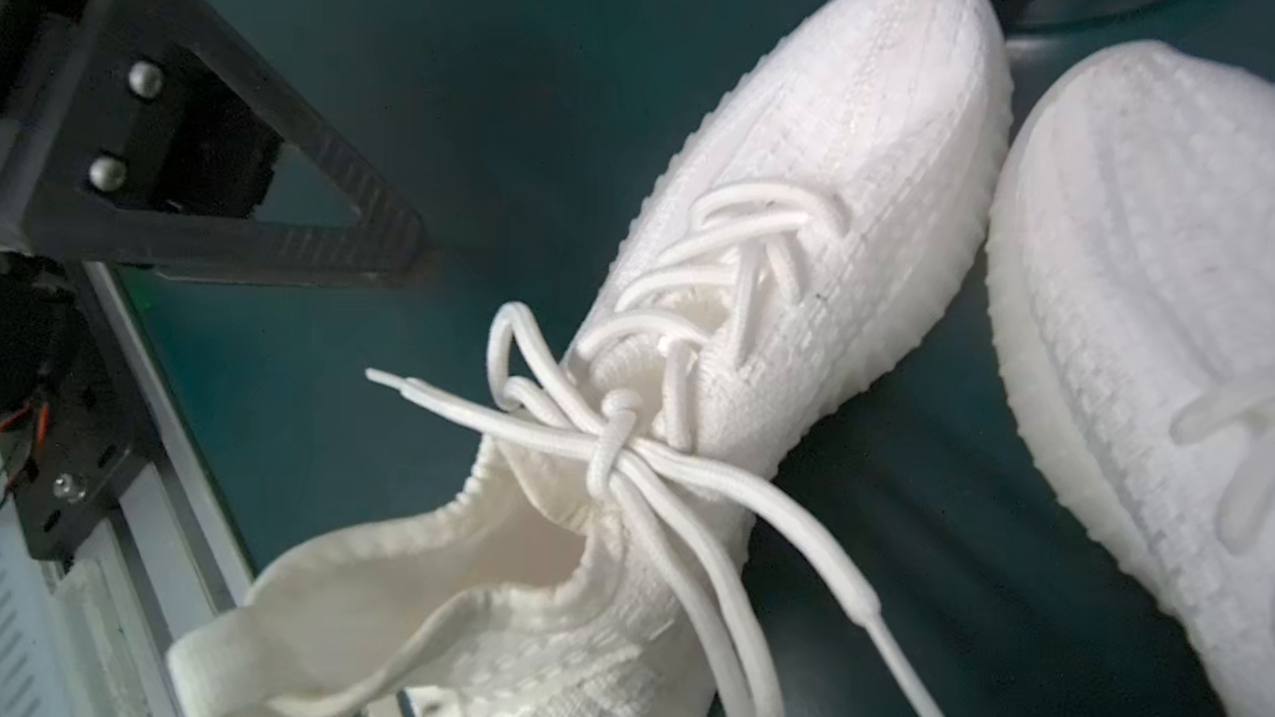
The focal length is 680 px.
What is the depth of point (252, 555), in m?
0.26
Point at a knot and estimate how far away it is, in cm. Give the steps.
Location: (619, 404)
Edges: (594, 499), (625, 389)
Span in the image = √((625 − 594)² + (499 − 389)²) = 114 px
Actual span ≈ 2.4 cm
Depth = focal length × actual span / span in the image = 680 × 2.4 / 114 = 14.3 cm
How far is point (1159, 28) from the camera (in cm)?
20.2
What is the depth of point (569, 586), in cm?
13.9
